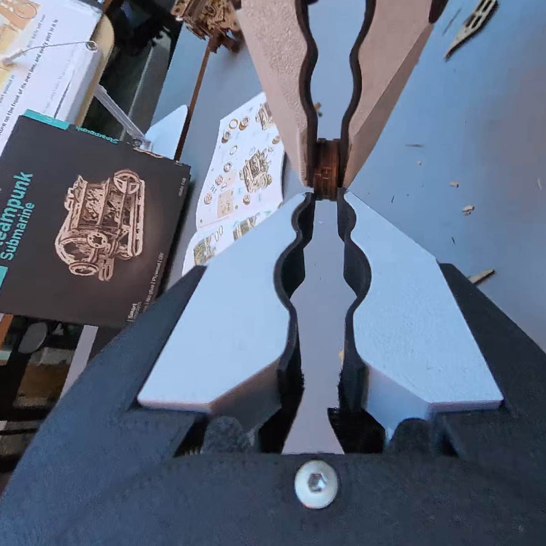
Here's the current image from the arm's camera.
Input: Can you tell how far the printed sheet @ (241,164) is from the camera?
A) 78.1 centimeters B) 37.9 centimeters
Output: B) 37.9 centimeters
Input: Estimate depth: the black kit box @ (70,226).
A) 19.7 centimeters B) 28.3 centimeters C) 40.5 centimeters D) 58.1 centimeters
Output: C) 40.5 centimeters
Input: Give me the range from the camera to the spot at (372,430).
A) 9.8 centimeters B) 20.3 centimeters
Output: B) 20.3 centimeters
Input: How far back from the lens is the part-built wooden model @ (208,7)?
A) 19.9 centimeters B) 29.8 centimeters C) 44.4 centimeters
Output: C) 44.4 centimeters
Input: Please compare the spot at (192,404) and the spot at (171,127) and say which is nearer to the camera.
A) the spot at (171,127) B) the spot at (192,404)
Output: B) the spot at (192,404)
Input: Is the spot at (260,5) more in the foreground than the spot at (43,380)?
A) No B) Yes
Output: B) Yes
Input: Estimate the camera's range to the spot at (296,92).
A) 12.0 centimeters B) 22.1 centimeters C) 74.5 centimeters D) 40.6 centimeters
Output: A) 12.0 centimeters
